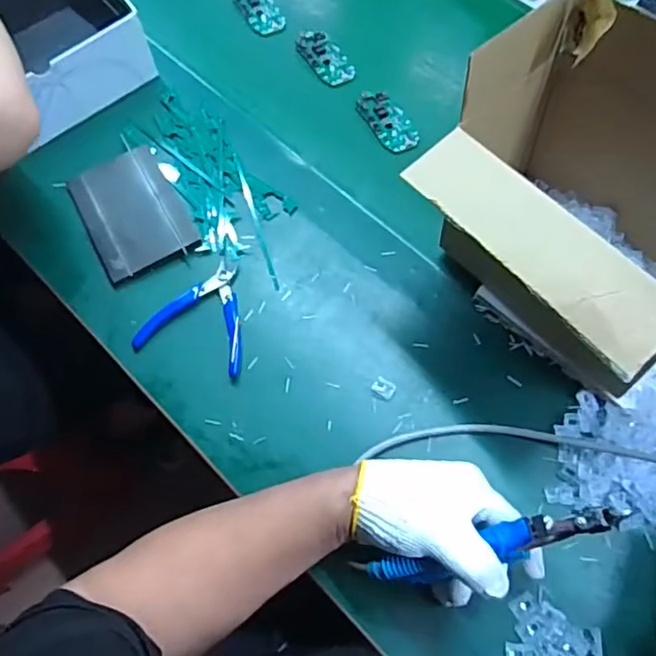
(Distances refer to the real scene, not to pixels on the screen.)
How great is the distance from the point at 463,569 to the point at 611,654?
17.8 centimetres

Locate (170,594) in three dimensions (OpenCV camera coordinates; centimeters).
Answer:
(-11.3, 19.0, 43.3)

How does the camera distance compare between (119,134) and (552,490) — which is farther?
(119,134)

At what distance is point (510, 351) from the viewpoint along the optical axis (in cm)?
58.9

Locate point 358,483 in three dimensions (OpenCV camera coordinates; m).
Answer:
(0.022, 0.115, 0.447)

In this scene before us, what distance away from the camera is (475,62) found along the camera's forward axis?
444mm

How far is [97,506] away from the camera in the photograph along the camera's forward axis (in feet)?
3.546

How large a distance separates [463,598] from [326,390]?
8.32 inches

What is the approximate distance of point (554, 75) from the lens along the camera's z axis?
77.5 cm

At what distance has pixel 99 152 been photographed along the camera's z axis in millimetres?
684

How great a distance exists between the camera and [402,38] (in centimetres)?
77.8

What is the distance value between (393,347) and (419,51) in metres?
0.407

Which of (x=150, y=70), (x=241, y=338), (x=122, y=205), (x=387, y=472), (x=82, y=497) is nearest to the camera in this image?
(x=387, y=472)

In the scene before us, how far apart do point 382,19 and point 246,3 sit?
0.598 feet

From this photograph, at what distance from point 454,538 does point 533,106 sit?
0.376 metres

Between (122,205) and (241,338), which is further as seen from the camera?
(122,205)

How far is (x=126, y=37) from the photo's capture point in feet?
2.242

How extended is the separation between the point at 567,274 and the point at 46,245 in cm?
50.6

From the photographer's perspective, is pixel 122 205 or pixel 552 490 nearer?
pixel 552 490

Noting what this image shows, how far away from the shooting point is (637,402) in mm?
551

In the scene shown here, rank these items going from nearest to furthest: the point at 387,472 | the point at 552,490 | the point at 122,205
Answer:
the point at 387,472 → the point at 552,490 → the point at 122,205

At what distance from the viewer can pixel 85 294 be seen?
61.4 cm

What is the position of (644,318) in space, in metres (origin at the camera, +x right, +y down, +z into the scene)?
(0.208, -0.007, 0.399)
